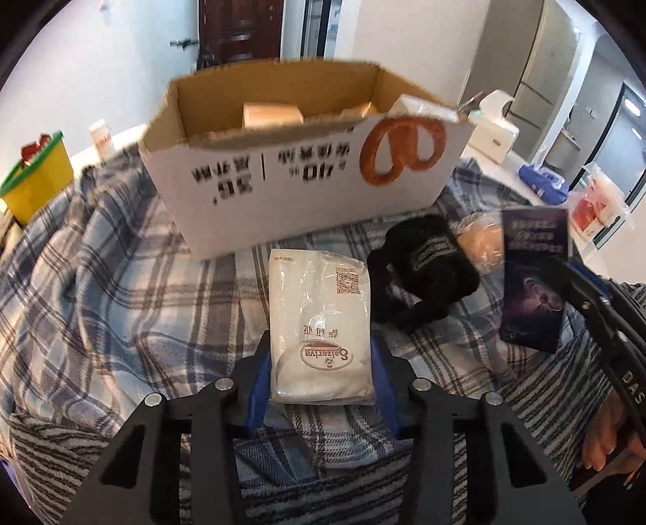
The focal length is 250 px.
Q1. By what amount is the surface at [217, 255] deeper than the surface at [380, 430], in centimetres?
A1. about 5.3 centimetres

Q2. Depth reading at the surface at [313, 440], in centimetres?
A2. about 9.3 centimetres

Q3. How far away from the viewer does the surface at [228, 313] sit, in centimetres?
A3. about 14.3 centimetres

